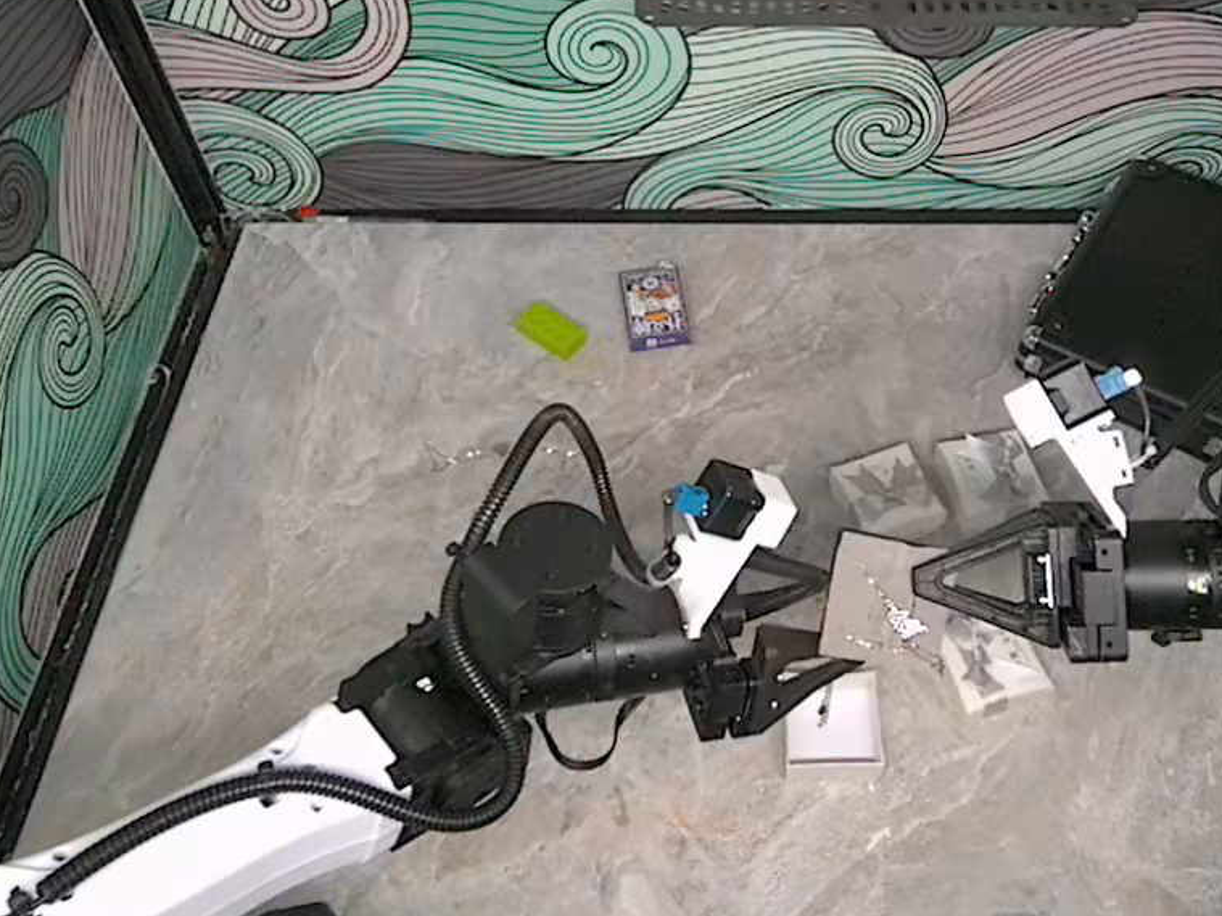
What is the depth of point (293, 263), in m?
1.202
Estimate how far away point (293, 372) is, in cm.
111.0
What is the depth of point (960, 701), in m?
0.889
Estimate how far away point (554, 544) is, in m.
0.579
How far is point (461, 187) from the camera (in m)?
1.237
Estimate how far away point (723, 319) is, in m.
1.153
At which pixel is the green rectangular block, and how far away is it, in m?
(543, 322), 1.125 m
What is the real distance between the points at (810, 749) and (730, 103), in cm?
61.8
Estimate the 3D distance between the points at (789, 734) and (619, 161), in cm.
61.0
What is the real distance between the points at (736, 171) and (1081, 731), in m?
0.638
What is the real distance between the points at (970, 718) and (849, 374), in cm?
34.1
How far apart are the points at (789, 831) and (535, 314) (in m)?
0.525
